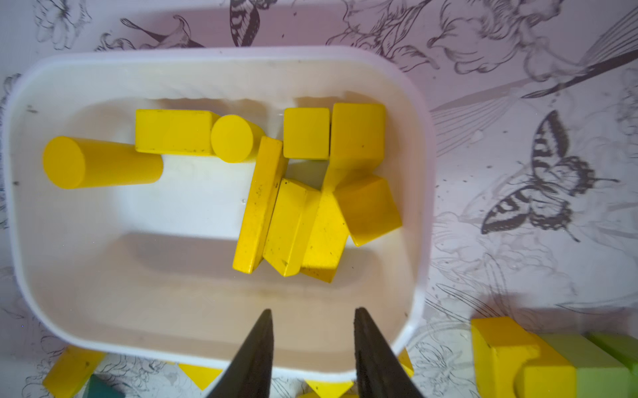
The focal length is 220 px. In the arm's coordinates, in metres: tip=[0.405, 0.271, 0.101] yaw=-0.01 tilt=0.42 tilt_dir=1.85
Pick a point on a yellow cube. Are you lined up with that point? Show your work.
Yellow cube: at (306, 122)
Where the gripper would land: (326, 261)
Error right in the picture ≈ -0.013 m
Error up in the picture ≈ 0.091 m
Picture right, in the arm's axes = (cos(yaw), sin(yaw)) = (cos(-0.01), sin(-0.01)) = (1.000, -0.010)
Picture up, in the arm's axes = (-sin(yaw), cos(yaw)) = (0.010, 1.000)
Move = error right × picture right + error up × picture up = -0.013 × (1.000, -0.010) + 0.091 × (0.010, 1.000) = (-0.012, 0.091) m
Goal = tip + move = (0.405, 0.271) + (-0.012, 0.091) = (0.393, 0.362) m
Distance to move = √((-0.012)² + 0.091²) = 0.092 m
Lined up (within 0.02 m)? 0.092 ≥ 0.02, so no
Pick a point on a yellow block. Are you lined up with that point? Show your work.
Yellow block: at (271, 165)
Where the gripper would land: (326, 261)
Error right in the picture ≈ -0.038 m
Error up in the picture ≈ 0.066 m
Picture right, in the arm's axes = (cos(yaw), sin(yaw)) = (cos(-0.01), sin(-0.01)) = (1.000, -0.010)
Picture up, in the arm's axes = (-sin(yaw), cos(yaw)) = (0.010, 1.000)
Move = error right × picture right + error up × picture up = -0.038 × (1.000, -0.010) + 0.066 × (0.010, 1.000) = (-0.037, 0.066) m
Goal = tip + move = (0.405, 0.271) + (-0.037, 0.066) = (0.368, 0.337) m
Distance to move = √((-0.037)² + 0.066²) = 0.076 m
Lined up (within 0.02 m)? 0.076 ≥ 0.02, so no
